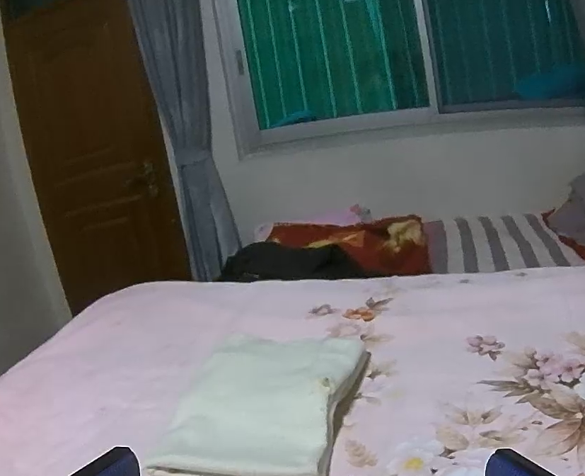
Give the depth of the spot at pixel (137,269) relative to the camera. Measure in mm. ~2671 millimetres
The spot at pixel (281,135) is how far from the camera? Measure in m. ~2.424 metres
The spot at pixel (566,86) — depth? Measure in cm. ~210.4 centimetres
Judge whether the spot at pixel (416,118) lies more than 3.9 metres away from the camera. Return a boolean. false
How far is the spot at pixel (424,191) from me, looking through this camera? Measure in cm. ~231.4 centimetres
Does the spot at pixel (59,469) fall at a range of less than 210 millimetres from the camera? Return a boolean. false
